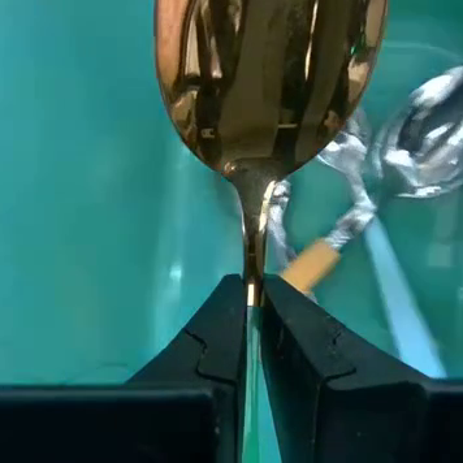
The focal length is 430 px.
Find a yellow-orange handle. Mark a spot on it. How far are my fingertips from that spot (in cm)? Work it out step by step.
Where the fingertips would meet: at (259, 298), depth: about 10.9 cm
Yellow-orange handle: at (315, 262), depth: about 18.9 cm
Ahead = object depth - fingertip depth = 18.9 - 10.9 = 8.0 cm
Right of the fingertips: about 3.2 cm
Down from the fingertips: about -0.3 cm
Straight-line distance = sqrt(ahead^2 + right^2 + down^2) = sqrt(8.0^2 + 3.2^2 + (-0.3)^2) = 8.6 cm
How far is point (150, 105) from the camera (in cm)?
20.5
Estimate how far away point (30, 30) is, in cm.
14.4
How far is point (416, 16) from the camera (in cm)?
17.1
